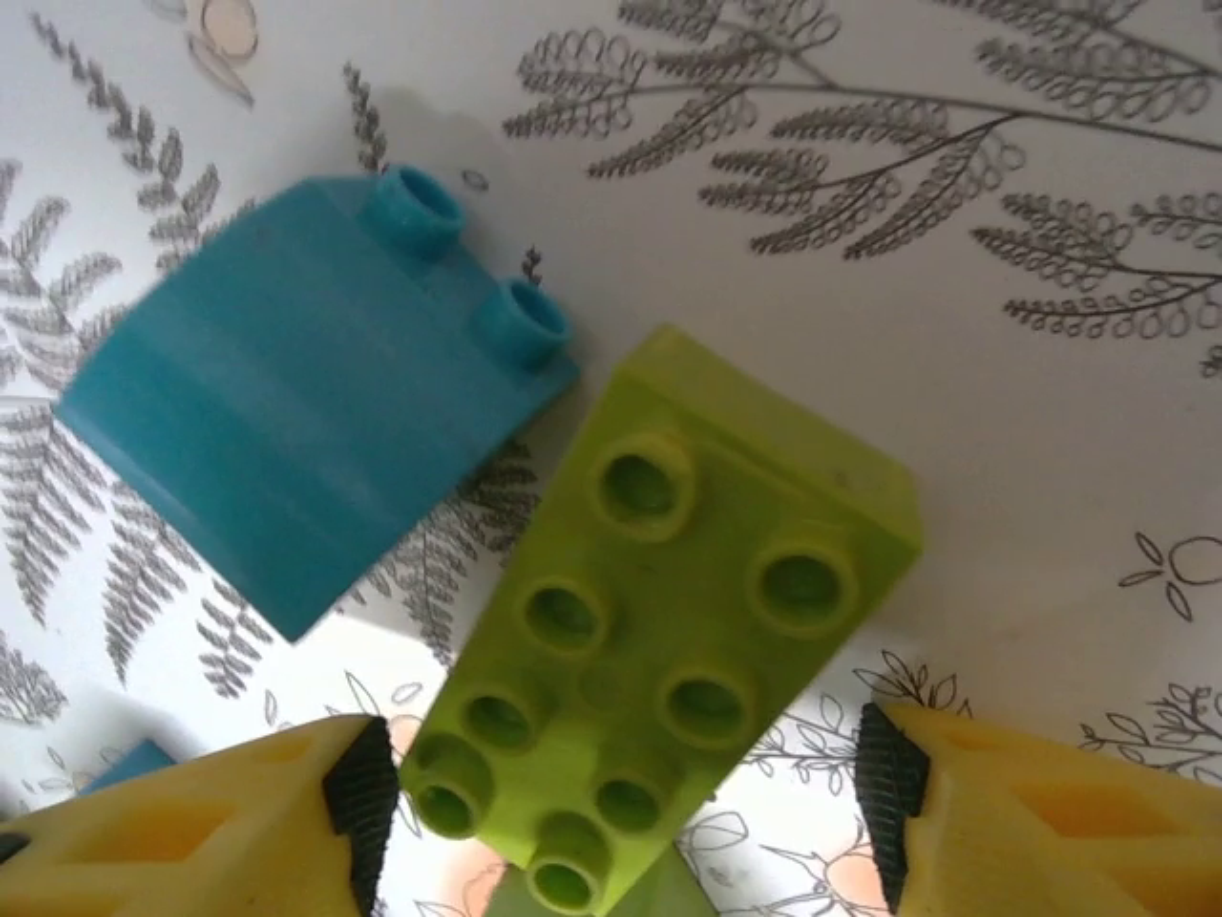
If the picture were mirrored top-to-bottom, would the teal sloped plastic brick at x=306, y=383 then sit nearer the top edge than the lime green studded plastic brick at x=659, y=650?
(a) no (b) yes
=> a
If a sideways scanning beam hits the lime green studded plastic brick at x=659, y=650 after the teal sloped plastic brick at x=306, y=383, is it travelling toward the left or right?
(a) right (b) left
=> a
Suppose the teal sloped plastic brick at x=306, y=383 moved straight down the image without any sideways drift. Would it end up in the left half of the frame?
(a) yes (b) no
=> a
